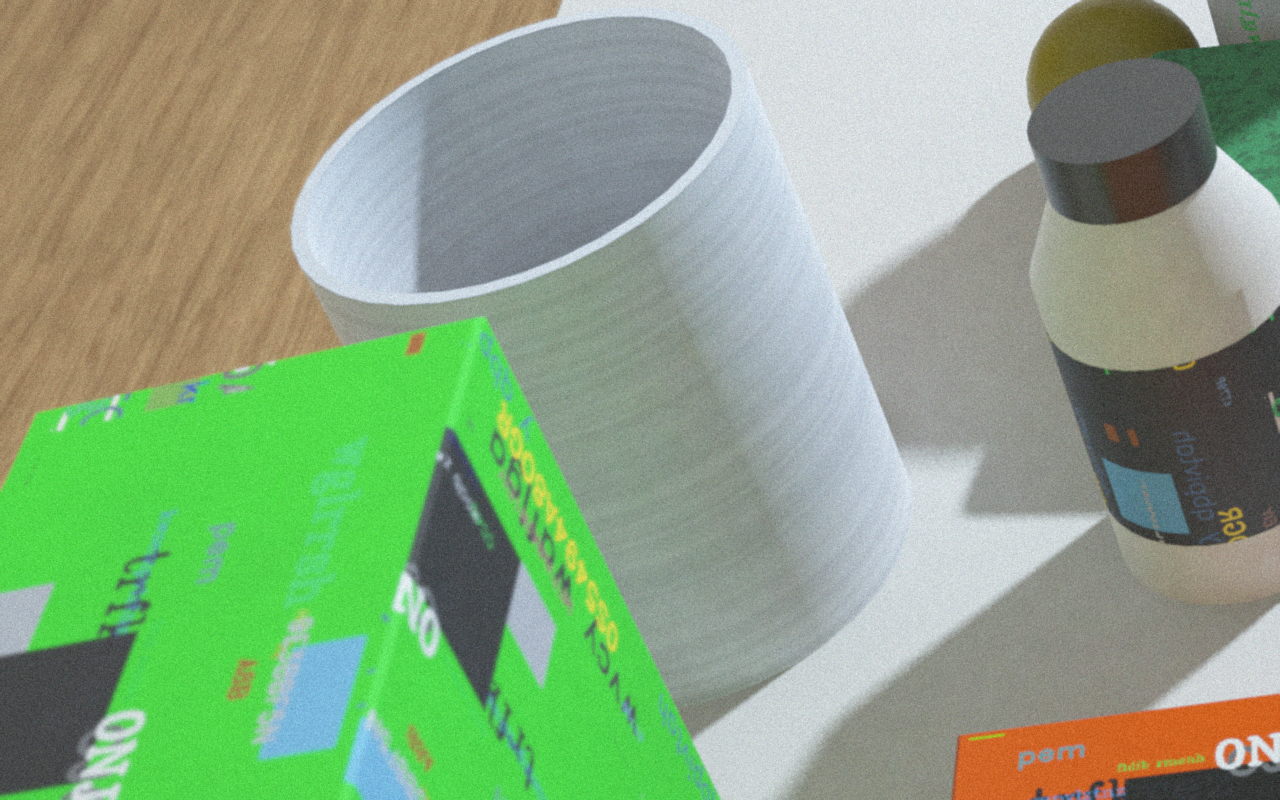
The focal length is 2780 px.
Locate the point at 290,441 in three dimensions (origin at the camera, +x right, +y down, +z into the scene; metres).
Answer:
(-0.042, 0.005, 0.332)

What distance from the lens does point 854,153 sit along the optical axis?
673 millimetres

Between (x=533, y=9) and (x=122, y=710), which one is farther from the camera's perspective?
(x=533, y=9)

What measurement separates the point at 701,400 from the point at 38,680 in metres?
0.209

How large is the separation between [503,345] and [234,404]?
0.149 m

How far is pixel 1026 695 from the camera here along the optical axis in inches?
20.11

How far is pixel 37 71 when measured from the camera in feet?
8.923

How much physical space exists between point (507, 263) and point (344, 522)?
26.6cm

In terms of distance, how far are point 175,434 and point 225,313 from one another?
190.9 centimetres

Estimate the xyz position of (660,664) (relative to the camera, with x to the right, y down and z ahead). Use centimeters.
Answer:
(0.4, 5.1, 53.5)

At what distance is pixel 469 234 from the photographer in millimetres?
570

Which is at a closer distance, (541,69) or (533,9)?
(541,69)

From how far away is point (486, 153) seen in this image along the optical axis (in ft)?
1.852

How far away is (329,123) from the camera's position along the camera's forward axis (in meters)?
2.419

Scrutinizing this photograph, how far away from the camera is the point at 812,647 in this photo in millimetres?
540

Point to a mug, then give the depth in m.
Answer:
[638,328], 0.491 m

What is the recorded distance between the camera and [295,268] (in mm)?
2246
